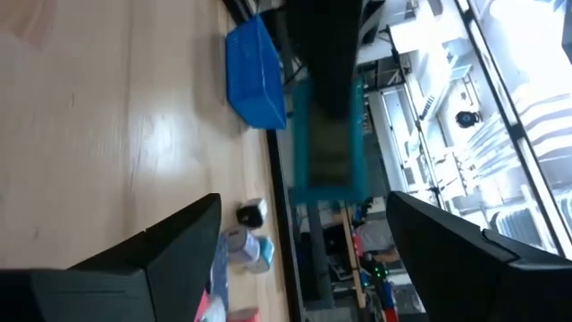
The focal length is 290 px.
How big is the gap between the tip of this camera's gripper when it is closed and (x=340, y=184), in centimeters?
3.6

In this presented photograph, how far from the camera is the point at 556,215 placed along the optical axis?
2.424 m

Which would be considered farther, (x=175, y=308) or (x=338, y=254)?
(x=338, y=254)

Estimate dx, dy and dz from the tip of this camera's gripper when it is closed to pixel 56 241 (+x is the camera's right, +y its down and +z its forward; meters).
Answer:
(-0.123, 0.023, 0.032)

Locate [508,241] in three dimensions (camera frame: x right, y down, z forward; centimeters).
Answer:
(5.3, 1.9, 6.7)

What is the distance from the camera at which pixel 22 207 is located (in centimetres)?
13.0

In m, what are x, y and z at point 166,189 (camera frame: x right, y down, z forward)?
(-0.095, 0.025, 0.233)

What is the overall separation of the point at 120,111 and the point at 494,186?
383.0 centimetres

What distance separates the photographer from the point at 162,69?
0.262 meters

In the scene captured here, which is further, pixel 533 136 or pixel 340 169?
pixel 533 136

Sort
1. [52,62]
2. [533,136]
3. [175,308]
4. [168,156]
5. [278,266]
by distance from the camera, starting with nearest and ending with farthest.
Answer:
[175,308], [52,62], [168,156], [278,266], [533,136]

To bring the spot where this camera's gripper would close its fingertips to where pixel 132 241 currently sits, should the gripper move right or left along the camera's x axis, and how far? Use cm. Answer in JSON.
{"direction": "left", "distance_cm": 4.7}

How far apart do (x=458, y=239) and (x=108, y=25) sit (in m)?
0.244

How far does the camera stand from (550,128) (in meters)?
2.526

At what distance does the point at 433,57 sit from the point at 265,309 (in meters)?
4.325

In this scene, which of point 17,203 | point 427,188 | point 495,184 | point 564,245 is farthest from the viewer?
point 427,188

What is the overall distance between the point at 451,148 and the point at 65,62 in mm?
4157

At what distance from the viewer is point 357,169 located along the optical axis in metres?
0.140

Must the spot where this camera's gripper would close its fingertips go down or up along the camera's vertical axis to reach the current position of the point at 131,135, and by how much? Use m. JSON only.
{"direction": "up", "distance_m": 0.035}

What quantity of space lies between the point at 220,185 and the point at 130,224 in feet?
0.468

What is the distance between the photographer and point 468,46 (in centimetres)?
345.8

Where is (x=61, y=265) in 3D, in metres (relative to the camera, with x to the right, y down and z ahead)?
(-0.110, 0.053, 0.142)

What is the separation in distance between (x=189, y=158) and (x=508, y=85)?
141.08 inches

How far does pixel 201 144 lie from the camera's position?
11.97 inches

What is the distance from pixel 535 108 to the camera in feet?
8.663

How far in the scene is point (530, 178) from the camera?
261.7 cm

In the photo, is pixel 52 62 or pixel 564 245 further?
pixel 564 245
